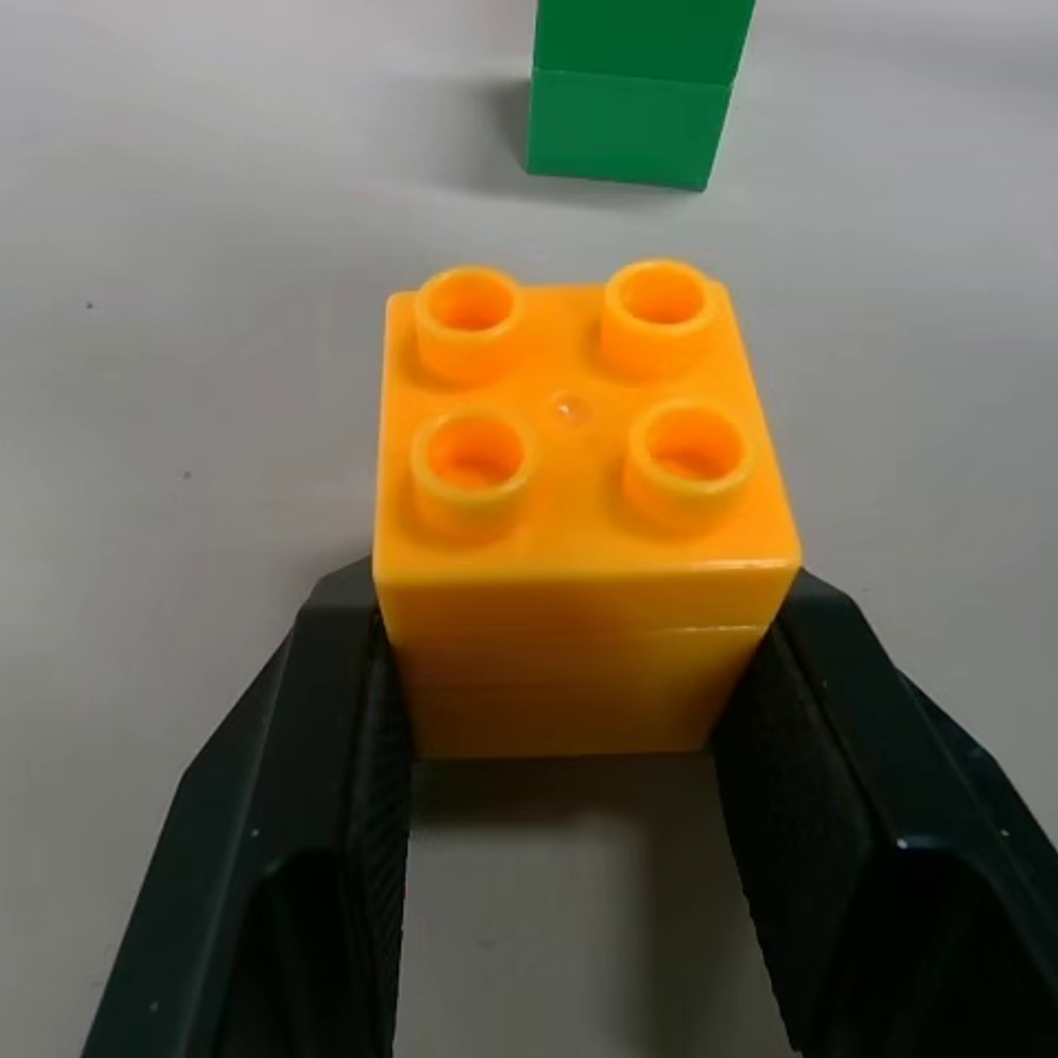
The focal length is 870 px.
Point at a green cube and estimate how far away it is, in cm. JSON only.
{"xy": [598, 126], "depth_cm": 13.2}
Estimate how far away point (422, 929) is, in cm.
7.6
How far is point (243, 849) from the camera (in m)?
0.06
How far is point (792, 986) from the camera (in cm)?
7.2
